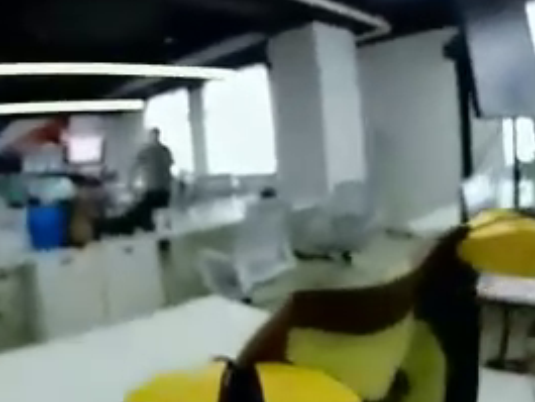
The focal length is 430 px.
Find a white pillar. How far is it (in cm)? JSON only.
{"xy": [311, 59], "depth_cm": 440.7}
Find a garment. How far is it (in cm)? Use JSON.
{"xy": [154, 160], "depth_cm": 516.4}
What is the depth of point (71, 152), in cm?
516.9
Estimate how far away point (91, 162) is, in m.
5.320
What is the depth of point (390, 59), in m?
5.007
